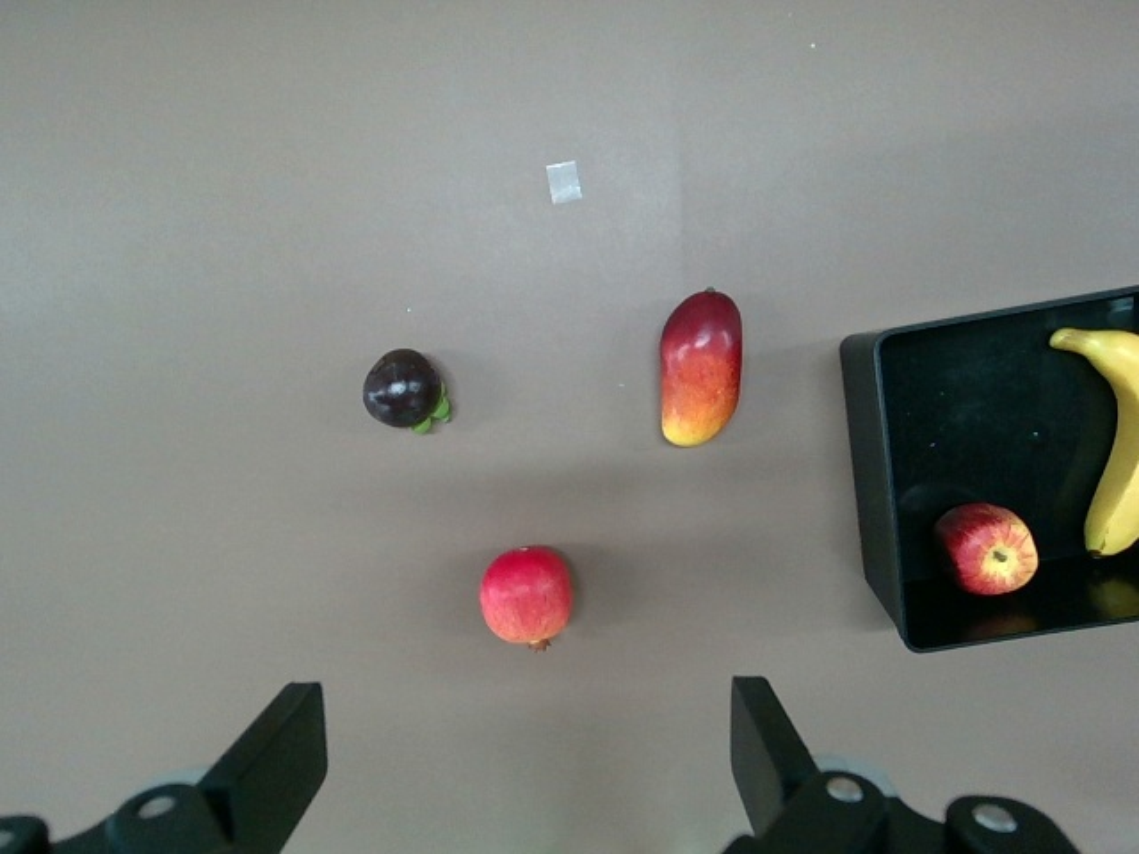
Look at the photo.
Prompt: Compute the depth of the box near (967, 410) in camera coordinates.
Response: 56.9 cm

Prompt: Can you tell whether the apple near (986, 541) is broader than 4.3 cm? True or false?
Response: true

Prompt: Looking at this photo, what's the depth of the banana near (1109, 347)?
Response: 53.2 cm

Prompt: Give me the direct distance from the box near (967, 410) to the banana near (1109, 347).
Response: 10.9 cm

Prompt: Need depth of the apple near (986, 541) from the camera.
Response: 52.7 cm

